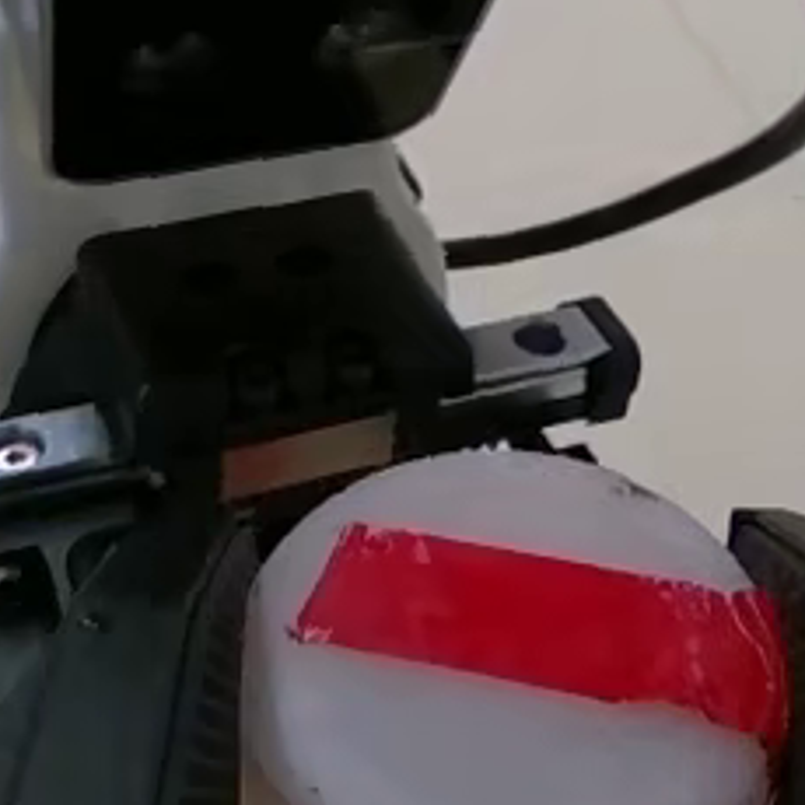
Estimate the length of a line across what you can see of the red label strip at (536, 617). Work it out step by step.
True size ≈ 2.9 cm
Opposite edges: (328, 569), (781, 674)
Size in the image = √((781 − 328)² + (674 − 569)²) = 465 px
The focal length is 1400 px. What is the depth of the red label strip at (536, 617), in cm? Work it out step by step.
Depth = focal length × true size / size in the image = 1400 × 2.9 / 465 = 8.7 cm
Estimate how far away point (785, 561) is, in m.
0.090
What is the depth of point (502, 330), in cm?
16.0
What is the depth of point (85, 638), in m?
0.078
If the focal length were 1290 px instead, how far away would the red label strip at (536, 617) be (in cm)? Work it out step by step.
Depth = focal length × true size / size in the image = 1290 × 2.9 / 465 = 8.0 cm
